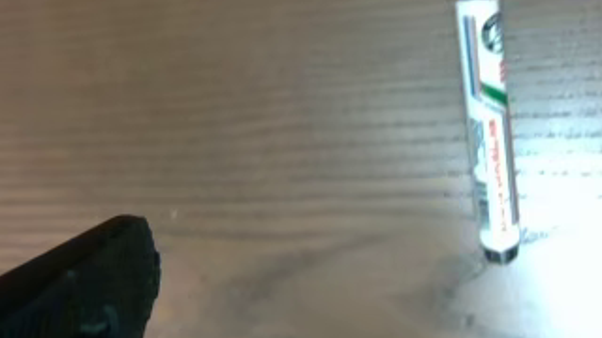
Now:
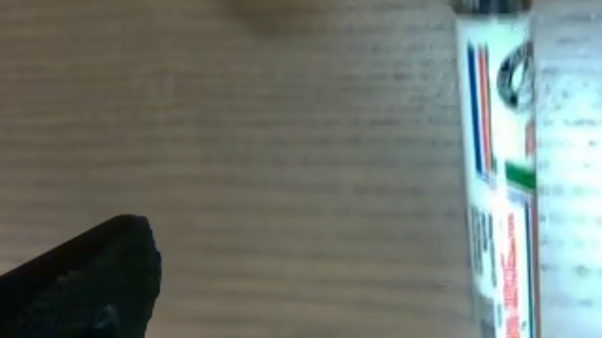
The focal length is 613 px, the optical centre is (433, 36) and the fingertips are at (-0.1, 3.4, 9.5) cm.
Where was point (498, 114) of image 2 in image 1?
[483, 56]
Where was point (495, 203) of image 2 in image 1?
[484, 114]
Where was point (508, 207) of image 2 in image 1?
[492, 115]
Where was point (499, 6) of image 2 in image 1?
out of view
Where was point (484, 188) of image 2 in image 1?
[477, 105]
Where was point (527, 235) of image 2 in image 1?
[504, 134]
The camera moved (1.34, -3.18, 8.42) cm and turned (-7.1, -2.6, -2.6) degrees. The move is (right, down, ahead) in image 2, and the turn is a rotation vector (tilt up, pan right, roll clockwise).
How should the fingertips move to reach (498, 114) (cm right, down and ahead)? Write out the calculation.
In image 1: (483, 56)
Lens distortion: small
With the camera's turn undone = (483, 56) rotated by (7.1, 2.6, 2.6) degrees = (512, -17)
Shift in y = -17 − 114 = -131 px
Pixels from centre = -17 − 36 = -53 px
Depth = (focal length × move down − pixels from centre × move ahead) ÷ shift = (613 × (-3.18) − (-53) × 8.42) ÷ (-131) = (-1949.34 − (-446.26)) ÷ (-131) = -1503.08 ÷ (-131) = 11.5 cm
Right of the camera = (x − centre x) × depth ÷ focal length = (498 − 433) × 11.5 ÷ 613 = 1.2 cm
Down from the camera = (y − centre y) × depth ÷ focal length = (114 − 36) × 11.5 ÷ 613 = 1.5 cm
From the fingertips = (right, down, depth) − fingertips = (1.2, 1.5, 11.5) − (-0.1, 3.4, 9.5) = (1.3, -1.9, 2.0) cm
Between the fingers? no
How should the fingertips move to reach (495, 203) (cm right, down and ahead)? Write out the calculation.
In image 1: (484, 114)
Lens distortion: small
With the camera's turn undone = (484, 114) rotated by (7.1, 2.6, 2.6) degrees = (510, 41)
Shift in y = 41 − 203 = -162 px
Pixels from centre = 41 − 36 = 5 px
Depth = (focal length × move down − pixels from centre × move ahead) ÷ shift = (613 × (-3.18) − 5 × 8.42) ÷ (-162) = (-1949.34 − 42.1) ÷ (-162) = -1991.44 ÷ (-162) = 12.3 cm
Right of the camera = (x − centre x) × depth ÷ focal length = (495 − 433) × 12.3 ÷ 613 = 1.2 cm
Down from the camera = (y − centre y) × depth ÷ focal length = (203 − 36) × 12.3 ÷ 613 = 3.4 cm
From the fingertips = (right, down, depth) − fingertips = (1.2, 3.4, 12.3) − (-0.1, 3.4, 9.5) = (1.3, 0.0, 2.8) cm
Between the fingers? no
